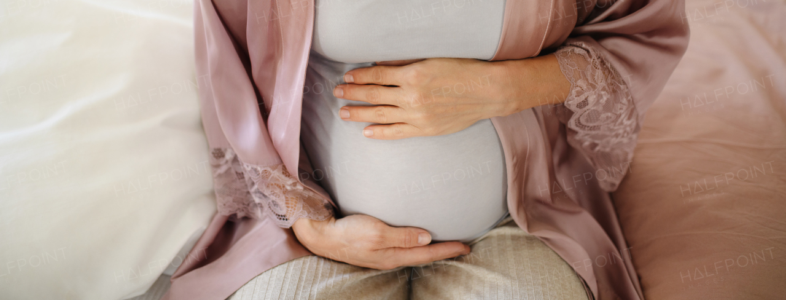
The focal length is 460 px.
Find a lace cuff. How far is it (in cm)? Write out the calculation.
Position in the image: (598, 112)
Edges: (578, 42), (619, 184)
Apparent size = √((619 - 578)² + (184 - 42)²) = 148 px
Actual size ≈ 16.0 cm
Depth = focal length · actual size / apparent size = 460 · 16.0 / 148 = 49.7 cm
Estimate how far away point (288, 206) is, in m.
0.502
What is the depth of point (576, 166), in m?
0.611
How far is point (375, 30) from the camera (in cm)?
41.2
